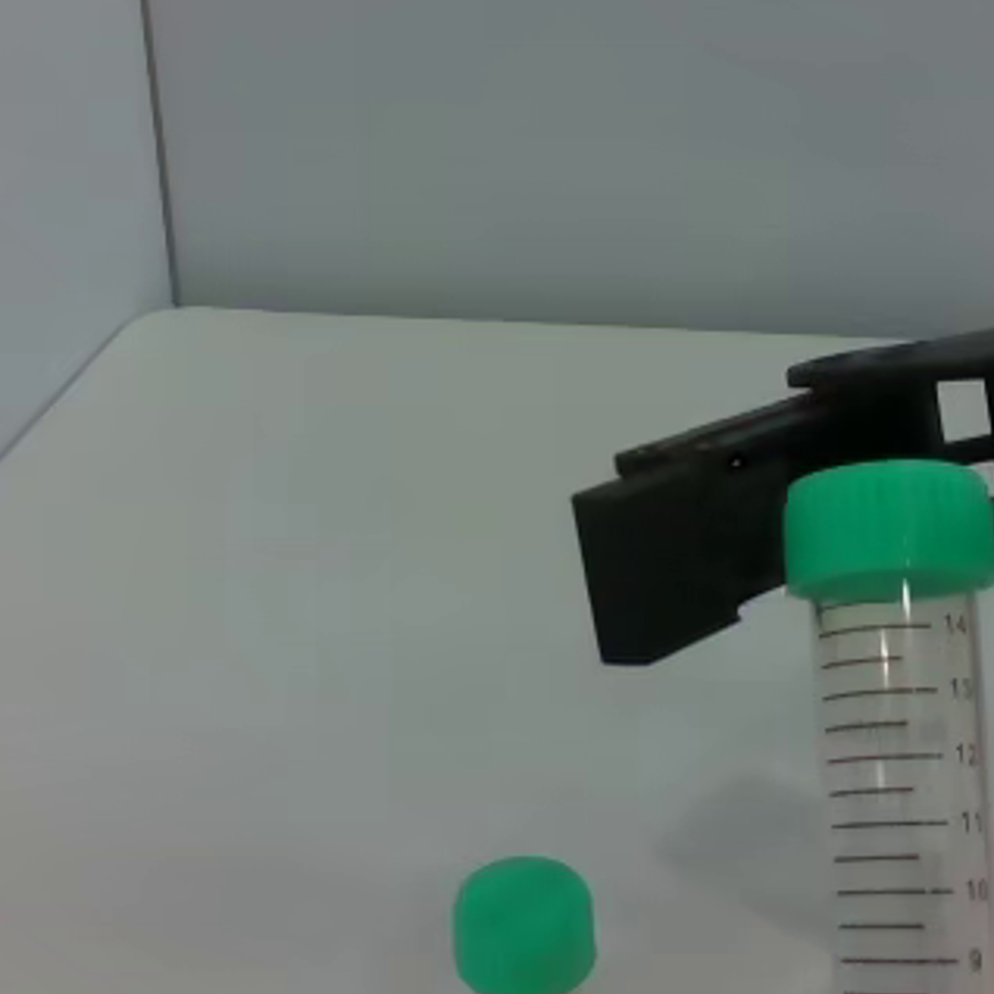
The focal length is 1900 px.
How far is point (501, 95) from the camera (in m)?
0.743
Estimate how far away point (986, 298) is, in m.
0.746
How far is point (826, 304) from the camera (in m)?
0.759
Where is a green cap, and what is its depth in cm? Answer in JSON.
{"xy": [526, 939], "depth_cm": 27.3}
